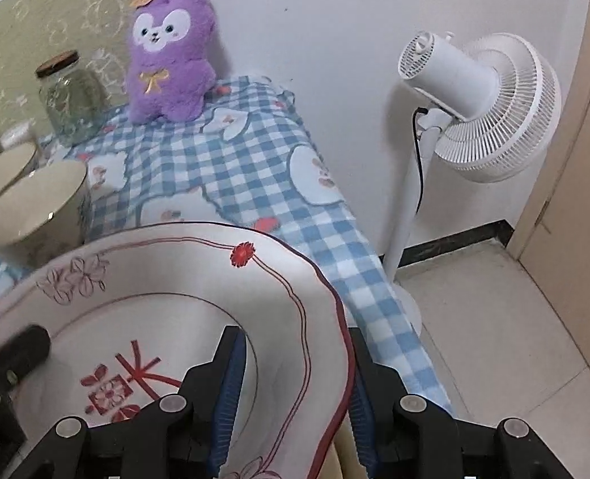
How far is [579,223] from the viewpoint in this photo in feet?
2.663

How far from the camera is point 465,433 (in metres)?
0.069

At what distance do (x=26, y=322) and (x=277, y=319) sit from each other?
0.422 ft

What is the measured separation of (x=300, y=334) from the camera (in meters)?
0.114

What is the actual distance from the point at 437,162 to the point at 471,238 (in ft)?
1.539

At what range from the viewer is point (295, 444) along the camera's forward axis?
90 mm

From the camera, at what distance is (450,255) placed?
3.891ft

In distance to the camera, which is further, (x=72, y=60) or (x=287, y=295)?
(x=72, y=60)

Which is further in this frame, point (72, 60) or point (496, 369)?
point (496, 369)

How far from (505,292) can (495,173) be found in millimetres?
758

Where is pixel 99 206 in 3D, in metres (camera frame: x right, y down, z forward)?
(-0.217, -0.038, 0.344)

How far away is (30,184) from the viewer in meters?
0.281

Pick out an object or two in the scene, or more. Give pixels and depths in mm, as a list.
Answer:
- white pedestal fan (474,98): 476 mm
- large bowl (35,212): 283 mm
- white plate (157,290): 159 mm

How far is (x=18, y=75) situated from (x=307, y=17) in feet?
1.670

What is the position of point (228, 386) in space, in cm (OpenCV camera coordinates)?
(-1.8, 4.0, 8.7)

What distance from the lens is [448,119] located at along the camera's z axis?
1.760ft

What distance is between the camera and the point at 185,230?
0.160m

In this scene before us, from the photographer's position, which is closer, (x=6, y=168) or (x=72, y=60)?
(x=6, y=168)
